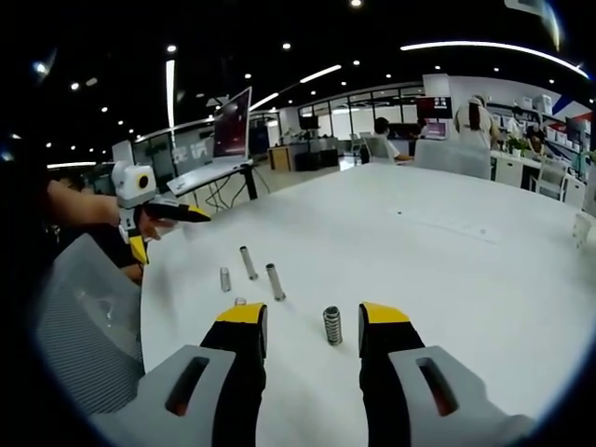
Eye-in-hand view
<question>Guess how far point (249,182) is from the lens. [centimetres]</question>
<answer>Roughly 80 centimetres</answer>
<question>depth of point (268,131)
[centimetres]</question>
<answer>Roughly 530 centimetres</answer>
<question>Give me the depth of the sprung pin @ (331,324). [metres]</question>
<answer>Roughly 0.17 metres</answer>
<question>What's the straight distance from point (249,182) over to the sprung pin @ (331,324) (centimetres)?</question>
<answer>Roughly 73 centimetres</answer>
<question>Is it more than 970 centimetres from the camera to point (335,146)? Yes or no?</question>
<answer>No</answer>
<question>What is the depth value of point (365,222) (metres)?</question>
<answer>Roughly 0.44 metres</answer>
